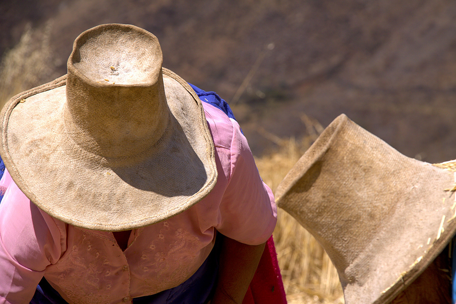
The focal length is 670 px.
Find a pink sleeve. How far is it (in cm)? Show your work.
Location: (246, 197)
Endpoints: (235, 121), (252, 244)
Apparent size = sqrt((252 - 235)^2 + (244 - 121)^2) = 124 px
Real size ≈ 22.0 cm
Depth = focal length * real size / apparent size = 670 * 22.0 / 124 = 118.9 cm
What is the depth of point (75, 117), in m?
0.987
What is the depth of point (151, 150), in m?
1.019
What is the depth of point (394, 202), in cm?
128.4
